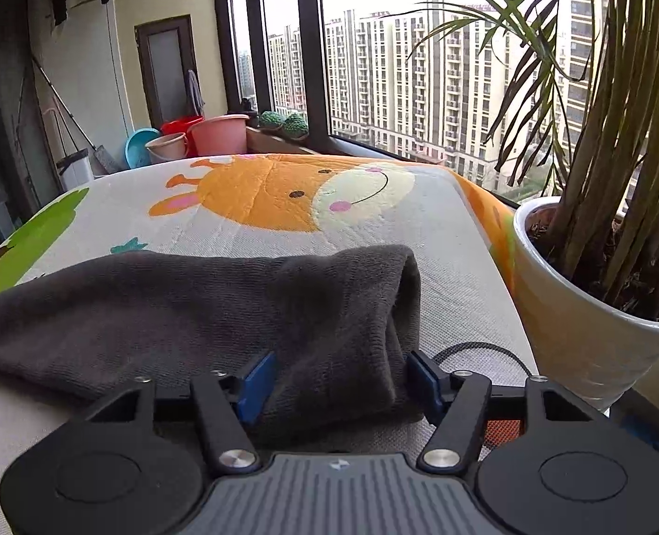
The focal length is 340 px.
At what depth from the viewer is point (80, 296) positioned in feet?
0.557

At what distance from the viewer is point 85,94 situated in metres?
1.814

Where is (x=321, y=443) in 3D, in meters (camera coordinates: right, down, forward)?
(-0.003, 0.063, 0.115)

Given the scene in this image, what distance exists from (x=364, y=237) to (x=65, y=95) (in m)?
2.697

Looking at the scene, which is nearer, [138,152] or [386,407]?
[386,407]

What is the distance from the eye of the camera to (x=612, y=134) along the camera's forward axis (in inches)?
10.43

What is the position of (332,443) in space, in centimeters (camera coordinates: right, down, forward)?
(0.1, 6.4, 11.5)

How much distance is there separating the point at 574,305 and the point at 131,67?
2.818m

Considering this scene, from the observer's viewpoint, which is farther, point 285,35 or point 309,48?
point 285,35

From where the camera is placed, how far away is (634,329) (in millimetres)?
261

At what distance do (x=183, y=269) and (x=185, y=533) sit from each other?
15.9 cm

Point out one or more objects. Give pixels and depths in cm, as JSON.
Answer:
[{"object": "white pot", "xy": [591, 321], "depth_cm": 29.8}]

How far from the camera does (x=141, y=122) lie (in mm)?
2205

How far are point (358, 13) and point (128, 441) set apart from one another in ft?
4.864

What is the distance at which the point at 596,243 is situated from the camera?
0.337 metres

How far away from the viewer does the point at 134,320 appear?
16.0cm

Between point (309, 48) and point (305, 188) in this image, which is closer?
point (305, 188)

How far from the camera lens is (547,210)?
1.509 ft
